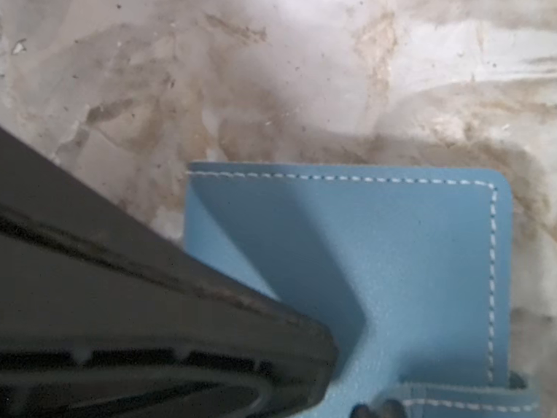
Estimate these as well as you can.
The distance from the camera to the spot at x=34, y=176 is 3.5 in.
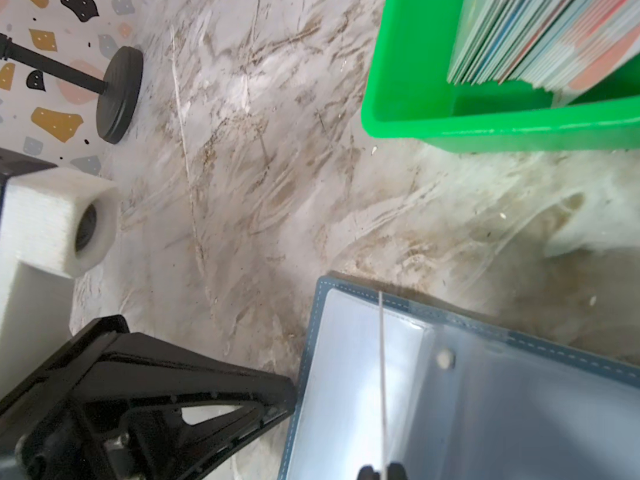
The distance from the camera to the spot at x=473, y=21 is 4.7 in.
